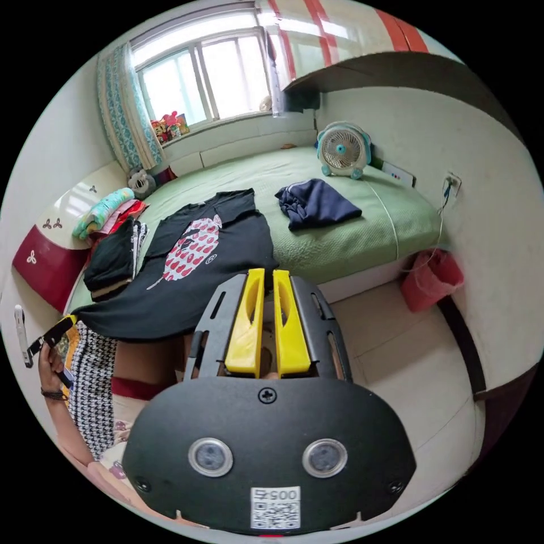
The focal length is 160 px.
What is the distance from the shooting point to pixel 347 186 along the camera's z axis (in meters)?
0.639

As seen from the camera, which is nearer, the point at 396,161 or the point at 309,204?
the point at 309,204

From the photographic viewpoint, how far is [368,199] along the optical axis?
55.5 cm

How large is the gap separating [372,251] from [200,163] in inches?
77.08

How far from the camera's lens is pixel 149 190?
1.286 m

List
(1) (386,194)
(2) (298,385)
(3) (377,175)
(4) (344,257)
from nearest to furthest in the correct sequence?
1. (2) (298,385)
2. (4) (344,257)
3. (1) (386,194)
4. (3) (377,175)

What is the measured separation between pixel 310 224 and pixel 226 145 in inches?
66.94

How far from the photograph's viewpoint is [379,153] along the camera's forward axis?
79.7 centimetres

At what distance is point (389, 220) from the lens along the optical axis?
469 millimetres

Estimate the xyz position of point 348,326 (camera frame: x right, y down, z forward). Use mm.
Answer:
(399, 275, 767)

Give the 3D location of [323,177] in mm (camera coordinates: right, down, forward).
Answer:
(269, -534, 747)

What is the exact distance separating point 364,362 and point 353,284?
400 millimetres

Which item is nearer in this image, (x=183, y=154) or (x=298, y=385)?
(x=298, y=385)

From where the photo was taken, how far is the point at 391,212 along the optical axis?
0.488 meters

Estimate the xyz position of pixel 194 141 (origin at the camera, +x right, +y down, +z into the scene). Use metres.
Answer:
(-0.884, -1.480, 1.259)

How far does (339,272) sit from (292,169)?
2.578ft

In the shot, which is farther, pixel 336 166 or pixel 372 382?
pixel 336 166

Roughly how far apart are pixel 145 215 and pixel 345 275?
140.8cm

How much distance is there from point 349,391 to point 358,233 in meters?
0.519

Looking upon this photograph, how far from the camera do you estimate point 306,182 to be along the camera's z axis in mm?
623

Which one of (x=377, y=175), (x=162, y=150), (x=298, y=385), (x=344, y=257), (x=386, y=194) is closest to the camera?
(x=298, y=385)

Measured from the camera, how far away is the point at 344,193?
23.65 inches

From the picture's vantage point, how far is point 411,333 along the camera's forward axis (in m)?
0.651
